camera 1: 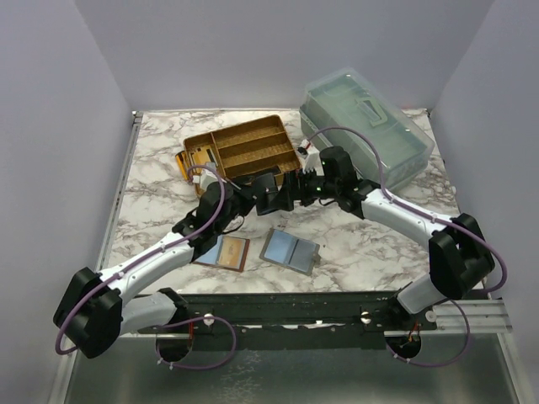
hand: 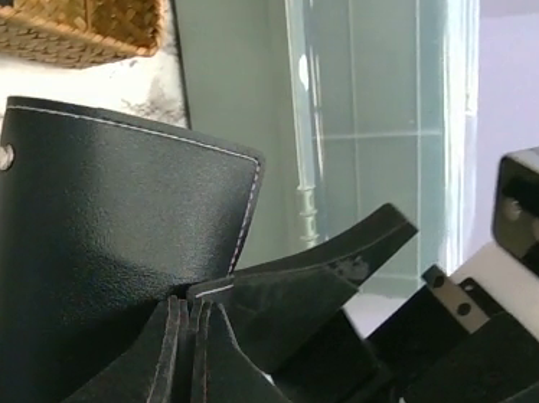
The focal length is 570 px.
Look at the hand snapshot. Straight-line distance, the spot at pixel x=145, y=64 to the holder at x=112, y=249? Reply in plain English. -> The holder at x=112, y=249 lies at a distance from the spot at pixel x=145, y=64 of about 31.4 cm.
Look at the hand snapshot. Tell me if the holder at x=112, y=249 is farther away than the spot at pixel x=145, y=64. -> No
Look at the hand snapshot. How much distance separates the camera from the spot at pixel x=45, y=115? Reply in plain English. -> As far as I can tell, the spot at pixel x=45, y=115 is 13.6 cm from the camera.
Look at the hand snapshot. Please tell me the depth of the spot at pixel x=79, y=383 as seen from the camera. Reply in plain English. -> The distance from the camera to the spot at pixel x=79, y=383 comes out to 14.5 cm.
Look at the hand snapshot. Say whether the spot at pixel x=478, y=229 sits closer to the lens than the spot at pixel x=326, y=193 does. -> No
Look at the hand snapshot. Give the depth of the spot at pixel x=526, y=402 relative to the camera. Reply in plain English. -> Looking through the camera, the spot at pixel x=526, y=402 is about 16.6 cm away.
